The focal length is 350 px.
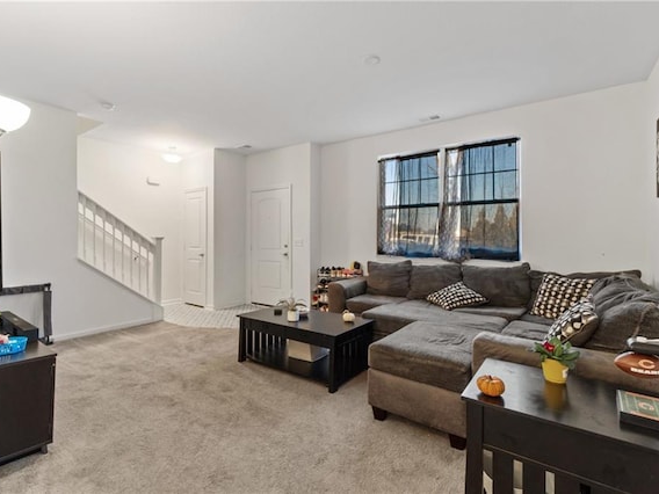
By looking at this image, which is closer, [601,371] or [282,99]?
[601,371]

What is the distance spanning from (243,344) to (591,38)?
11.9ft

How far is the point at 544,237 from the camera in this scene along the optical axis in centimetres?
371

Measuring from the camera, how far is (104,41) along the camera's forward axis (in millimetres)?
2422

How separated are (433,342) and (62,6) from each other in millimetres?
3137

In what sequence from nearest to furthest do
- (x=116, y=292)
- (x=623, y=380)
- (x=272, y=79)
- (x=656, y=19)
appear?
(x=623, y=380)
(x=656, y=19)
(x=272, y=79)
(x=116, y=292)

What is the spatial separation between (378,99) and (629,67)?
2072 millimetres

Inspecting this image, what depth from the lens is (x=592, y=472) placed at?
1.09m

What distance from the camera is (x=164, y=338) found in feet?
12.7

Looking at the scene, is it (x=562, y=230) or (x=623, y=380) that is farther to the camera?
(x=562, y=230)

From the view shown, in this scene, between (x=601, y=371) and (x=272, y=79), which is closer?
(x=601, y=371)

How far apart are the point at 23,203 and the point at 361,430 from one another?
3964 mm

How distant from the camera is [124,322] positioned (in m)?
4.28

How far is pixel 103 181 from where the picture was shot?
16.3 feet

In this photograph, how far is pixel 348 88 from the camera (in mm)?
3296

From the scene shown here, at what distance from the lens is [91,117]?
13.2 ft

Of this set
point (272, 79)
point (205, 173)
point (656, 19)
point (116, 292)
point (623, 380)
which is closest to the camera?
point (623, 380)

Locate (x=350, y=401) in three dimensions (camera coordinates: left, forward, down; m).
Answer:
(-0.15, 2.45, 1.10)

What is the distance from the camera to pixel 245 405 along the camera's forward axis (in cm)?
236

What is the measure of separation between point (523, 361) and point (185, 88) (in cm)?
345

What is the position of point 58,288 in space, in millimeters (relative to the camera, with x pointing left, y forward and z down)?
(3010, 3717, 457)

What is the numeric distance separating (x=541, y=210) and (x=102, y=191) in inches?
225

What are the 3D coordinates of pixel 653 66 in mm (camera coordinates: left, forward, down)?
(-2648, 2931, -1478)
